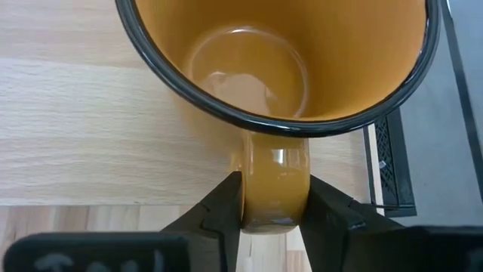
TCP to the glossy yellow-orange mug along tool axis	5.5 centimetres.
wrist image vertical delta from the gripper's centerline to the glossy yellow-orange mug	Up 4.1 centimetres.
